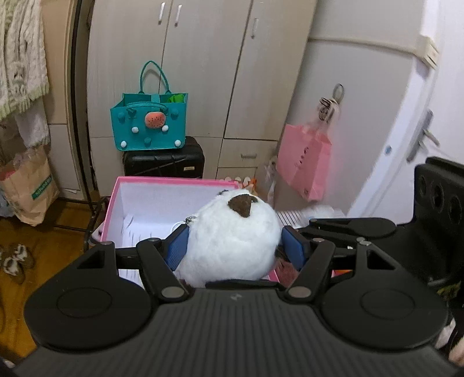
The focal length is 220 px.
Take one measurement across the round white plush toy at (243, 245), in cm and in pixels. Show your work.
Actual size ≈ 5.7 cm
Endpoints: (188, 229), (274, 254)
Size in the image = √((274 − 188)² + (254 − 229)²) = 90 px
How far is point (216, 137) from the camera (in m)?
1.089
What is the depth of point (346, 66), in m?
0.715
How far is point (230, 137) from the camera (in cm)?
111.8
